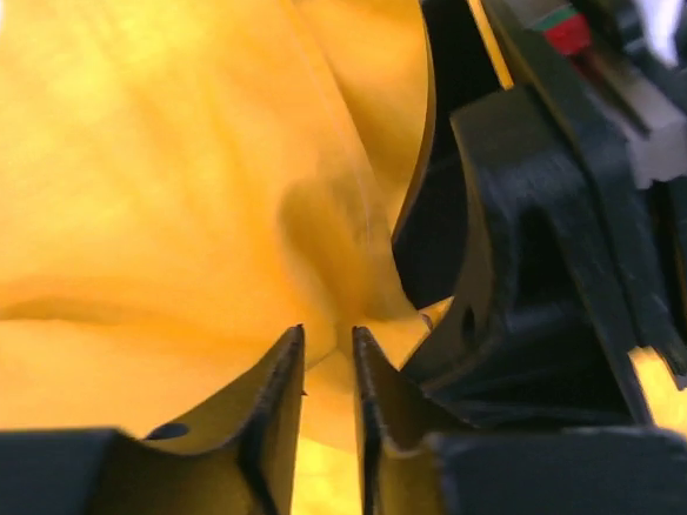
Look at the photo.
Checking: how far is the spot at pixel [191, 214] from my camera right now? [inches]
8.3
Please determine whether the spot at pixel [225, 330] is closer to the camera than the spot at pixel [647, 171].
Nope
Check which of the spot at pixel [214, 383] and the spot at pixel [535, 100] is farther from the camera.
spot at pixel [214, 383]
